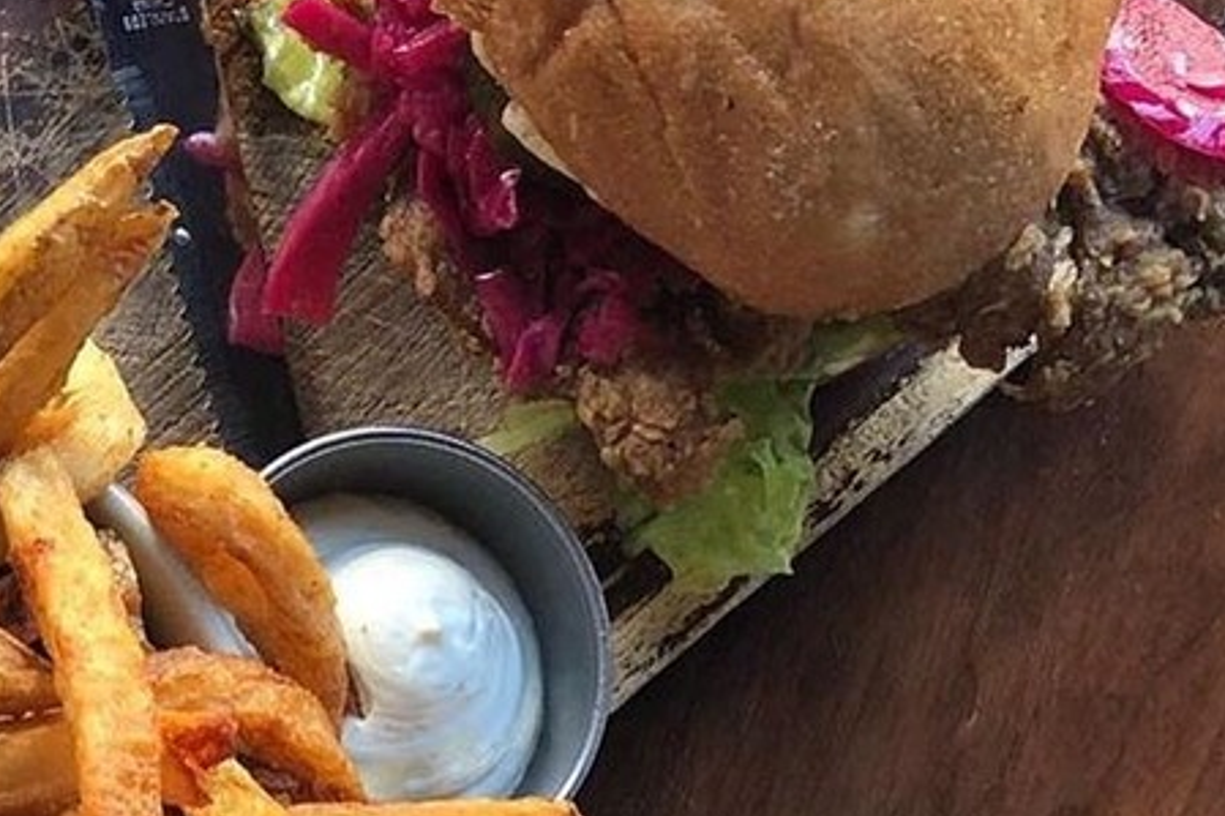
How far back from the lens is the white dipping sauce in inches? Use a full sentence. Measured from the camera, the white dipping sauce is 24.3 inches away.
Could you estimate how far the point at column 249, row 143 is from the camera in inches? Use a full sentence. Looking through the camera, the point at column 249, row 143 is about 26.1 inches away.
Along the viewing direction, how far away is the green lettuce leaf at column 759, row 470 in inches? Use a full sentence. The depth of the green lettuce leaf at column 759, row 470 is 25.5 inches.
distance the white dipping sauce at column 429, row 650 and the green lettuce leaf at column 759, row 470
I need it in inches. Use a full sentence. The segment joining the white dipping sauce at column 429, row 650 and the green lettuce leaf at column 759, row 470 has a length of 2.7 inches.
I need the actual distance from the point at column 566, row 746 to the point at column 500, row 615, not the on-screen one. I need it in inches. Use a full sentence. Between the point at column 566, row 746 and the point at column 500, row 615, the distance is 0.9 inches.
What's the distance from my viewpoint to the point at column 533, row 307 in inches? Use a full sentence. The point at column 533, row 307 lies at roughly 25.4 inches from the camera.
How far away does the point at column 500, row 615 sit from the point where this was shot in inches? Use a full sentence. The camera is separated from the point at column 500, row 615 by 25.0 inches.
